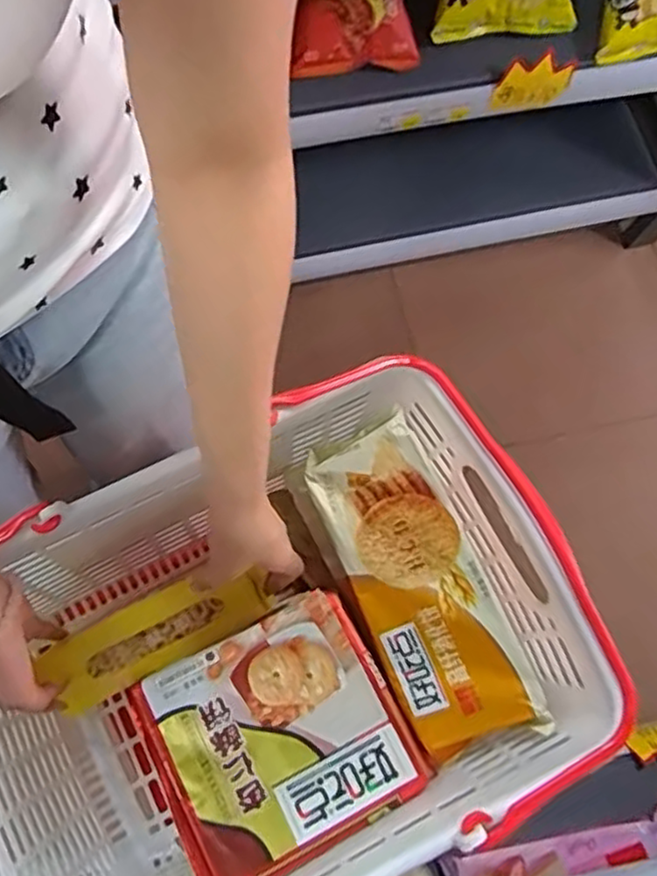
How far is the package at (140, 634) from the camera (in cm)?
54.4
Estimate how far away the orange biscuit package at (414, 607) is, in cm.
52.0
